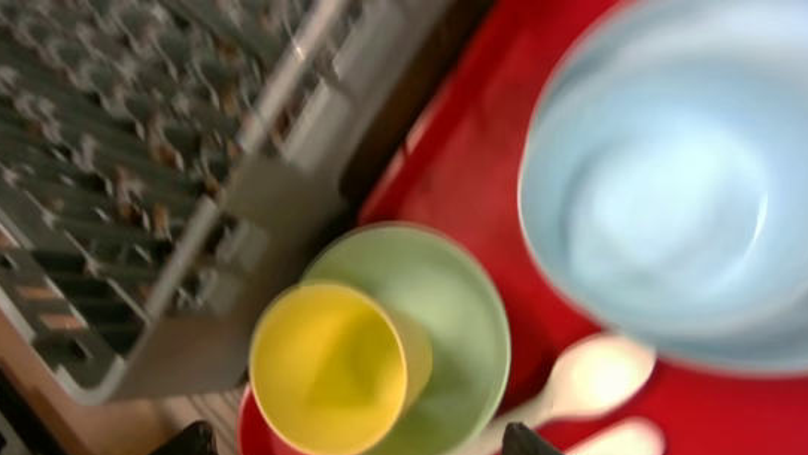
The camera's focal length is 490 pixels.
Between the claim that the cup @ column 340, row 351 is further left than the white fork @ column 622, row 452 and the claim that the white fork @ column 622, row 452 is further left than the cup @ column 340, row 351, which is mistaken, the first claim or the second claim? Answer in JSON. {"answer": "the second claim"}
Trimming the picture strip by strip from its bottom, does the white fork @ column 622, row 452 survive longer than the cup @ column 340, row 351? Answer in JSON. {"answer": "no"}
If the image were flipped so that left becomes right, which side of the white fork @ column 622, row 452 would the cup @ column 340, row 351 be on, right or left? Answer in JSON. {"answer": "right"}
